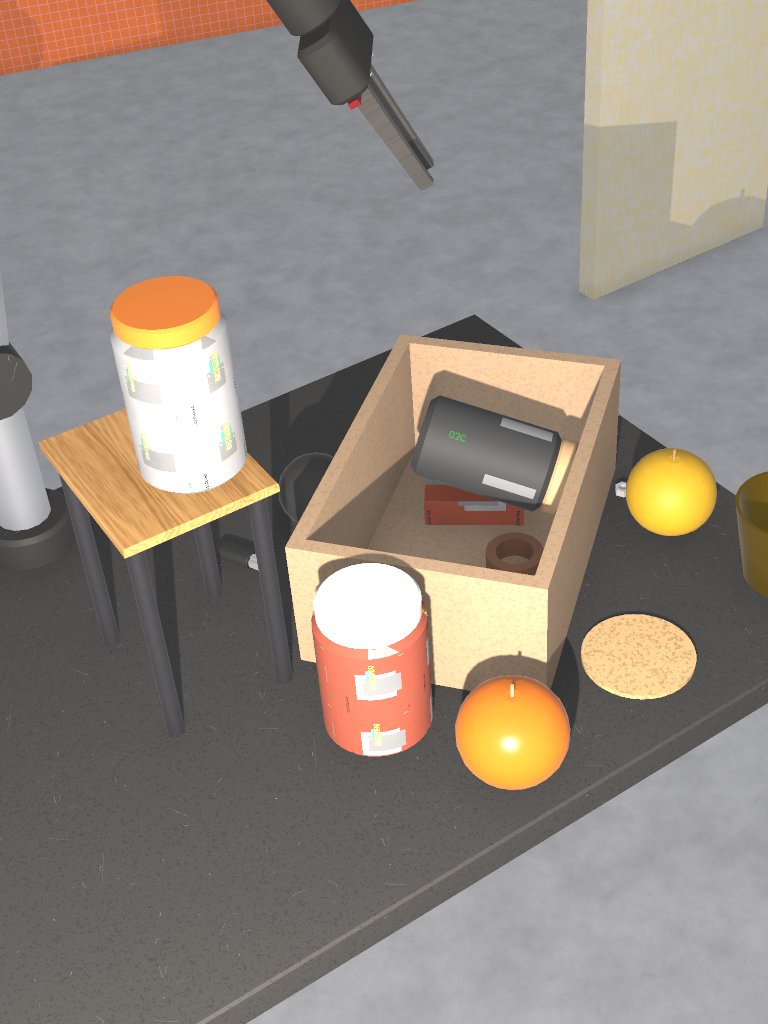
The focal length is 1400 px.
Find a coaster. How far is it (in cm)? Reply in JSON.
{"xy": [638, 656], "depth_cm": 110.0}
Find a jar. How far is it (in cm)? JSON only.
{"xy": [178, 383], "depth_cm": 91.0}
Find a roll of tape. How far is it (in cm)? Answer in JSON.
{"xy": [514, 548], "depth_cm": 119.7}
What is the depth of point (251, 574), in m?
1.209
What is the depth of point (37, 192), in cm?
331.9
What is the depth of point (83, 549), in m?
1.085
